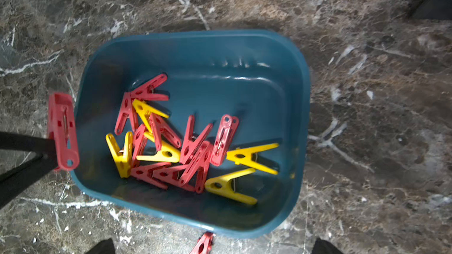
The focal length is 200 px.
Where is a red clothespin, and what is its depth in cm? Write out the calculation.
Location: (62, 132)
Opposite edges: (57, 92), (66, 170)
Span in pixels = sqrt((66 - 57)^2 + (170 - 92)^2) = 79 px
Physical span ≈ 5.4 cm
Distance from the camera = focal length * physical span / span in pixels = 200 * 5.4 / 79 = 13.7 cm
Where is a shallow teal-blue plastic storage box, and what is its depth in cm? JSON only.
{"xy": [237, 73], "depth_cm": 23.6}
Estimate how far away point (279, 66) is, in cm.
19.7
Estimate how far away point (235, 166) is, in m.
0.229
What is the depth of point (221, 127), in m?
0.218
